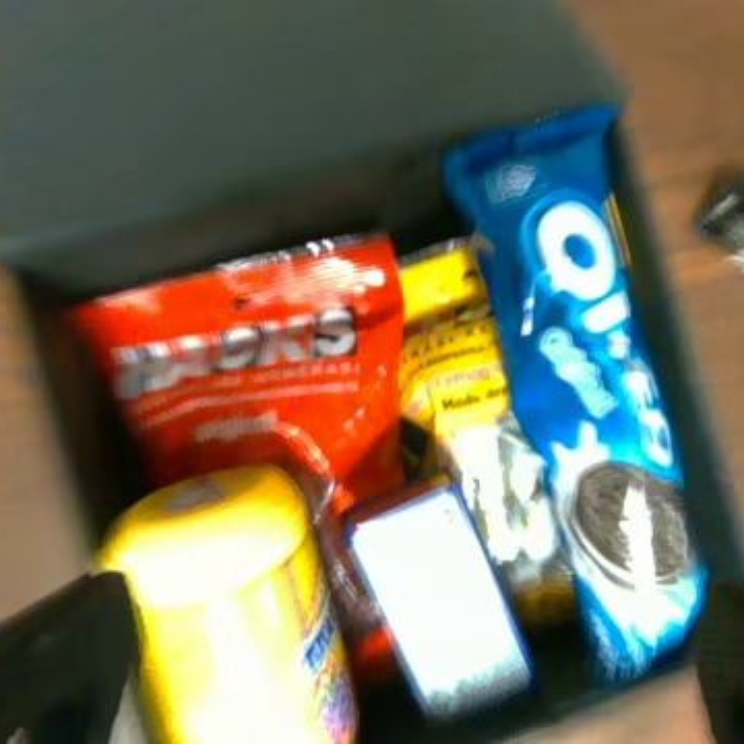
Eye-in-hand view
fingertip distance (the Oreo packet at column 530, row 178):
6 inches
